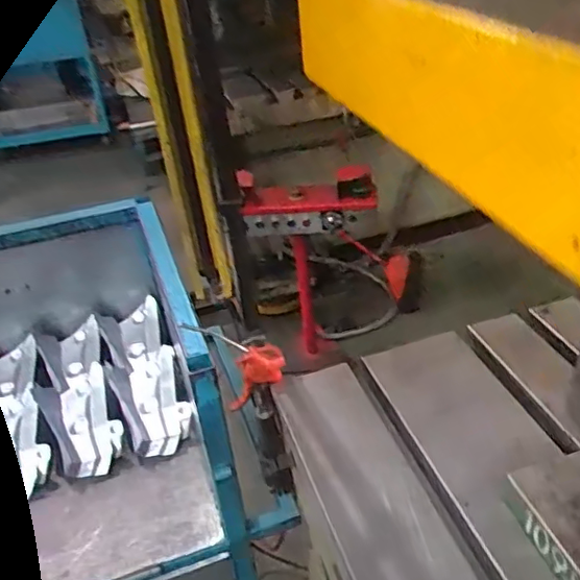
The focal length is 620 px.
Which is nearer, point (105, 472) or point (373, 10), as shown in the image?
point (373, 10)

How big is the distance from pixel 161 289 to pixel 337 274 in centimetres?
106.3

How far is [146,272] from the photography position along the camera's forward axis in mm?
1282

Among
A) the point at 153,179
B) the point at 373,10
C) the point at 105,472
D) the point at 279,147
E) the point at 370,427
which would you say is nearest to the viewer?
the point at 373,10

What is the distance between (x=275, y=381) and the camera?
85.5 cm

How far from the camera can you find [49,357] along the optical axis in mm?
1333

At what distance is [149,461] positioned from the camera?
3.859ft

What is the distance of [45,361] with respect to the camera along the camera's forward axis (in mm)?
1330

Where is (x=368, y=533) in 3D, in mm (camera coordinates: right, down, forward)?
(82, 253, 643)

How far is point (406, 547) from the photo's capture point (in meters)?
0.623

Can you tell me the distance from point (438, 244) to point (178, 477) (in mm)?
1472

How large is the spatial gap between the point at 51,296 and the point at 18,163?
1.602 m

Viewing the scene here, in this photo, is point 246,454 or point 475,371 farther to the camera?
point 246,454

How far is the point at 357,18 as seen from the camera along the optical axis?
492 millimetres

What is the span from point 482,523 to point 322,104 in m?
1.396

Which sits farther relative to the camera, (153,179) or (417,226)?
(153,179)

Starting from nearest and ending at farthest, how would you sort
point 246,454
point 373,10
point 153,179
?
point 373,10, point 246,454, point 153,179

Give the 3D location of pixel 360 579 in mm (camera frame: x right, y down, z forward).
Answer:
(71, 293, 628)

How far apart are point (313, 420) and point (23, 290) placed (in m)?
0.789

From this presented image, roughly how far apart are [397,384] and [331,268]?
1.454m

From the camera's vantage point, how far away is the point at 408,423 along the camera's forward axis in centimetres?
75.6

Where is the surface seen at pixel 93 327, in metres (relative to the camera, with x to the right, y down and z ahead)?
(-0.417, 0.079, 1.314)

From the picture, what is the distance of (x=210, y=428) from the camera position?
2.925 feet
